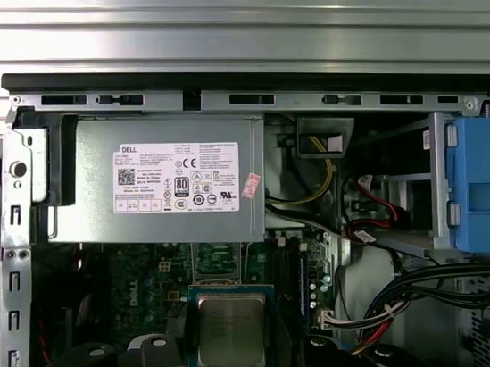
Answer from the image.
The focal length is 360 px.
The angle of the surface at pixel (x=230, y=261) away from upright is 85°.
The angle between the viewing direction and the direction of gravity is 7°.
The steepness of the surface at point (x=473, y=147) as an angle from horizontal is 3°.
